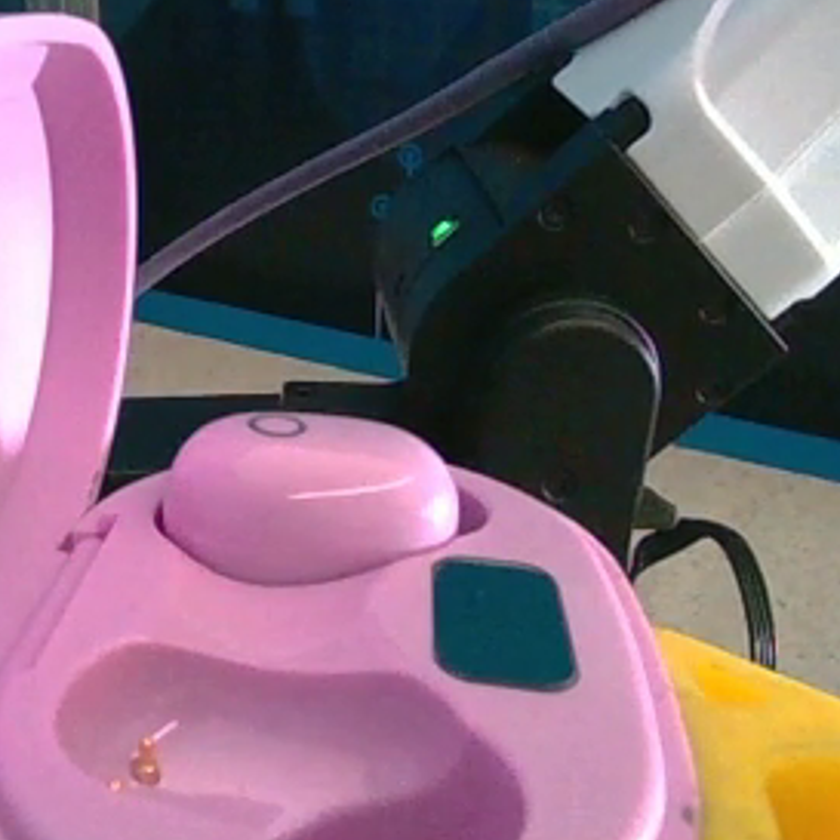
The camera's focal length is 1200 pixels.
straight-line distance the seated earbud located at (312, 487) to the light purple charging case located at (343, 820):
0.026 meters
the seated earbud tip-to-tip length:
0.023 meters
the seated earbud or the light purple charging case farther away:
The seated earbud
